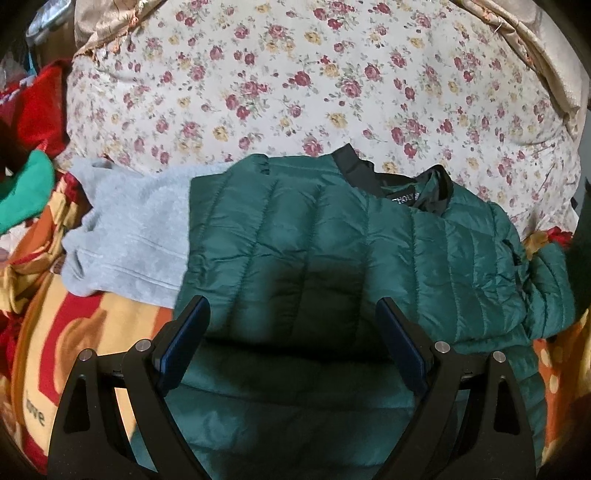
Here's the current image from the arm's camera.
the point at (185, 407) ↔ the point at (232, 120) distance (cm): 34.8
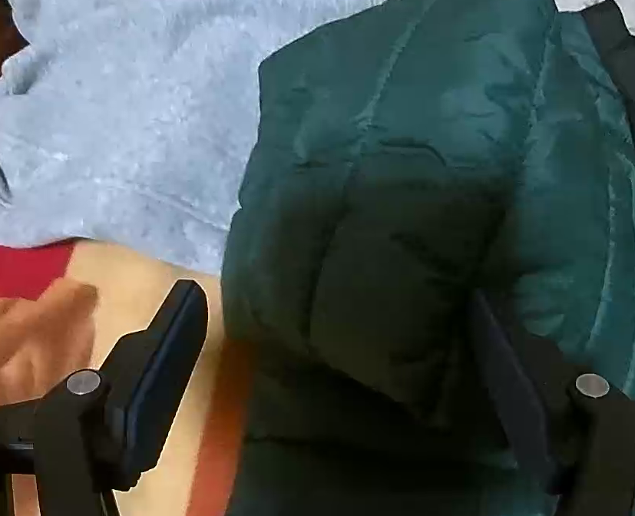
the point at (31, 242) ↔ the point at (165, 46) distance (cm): 14.2
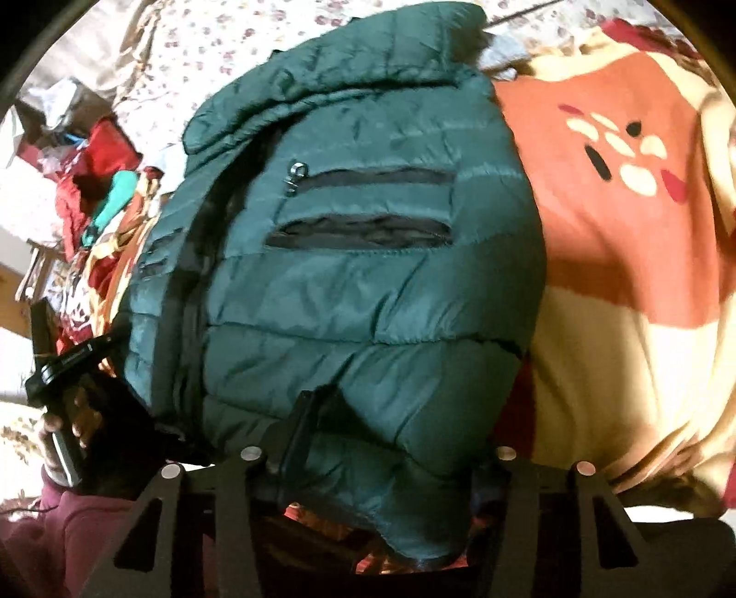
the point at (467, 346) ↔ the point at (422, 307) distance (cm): 2.4
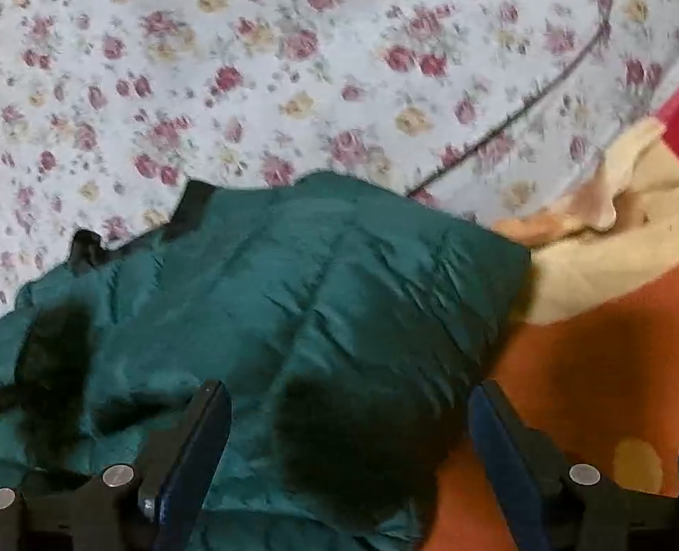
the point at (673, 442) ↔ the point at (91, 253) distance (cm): 47.3
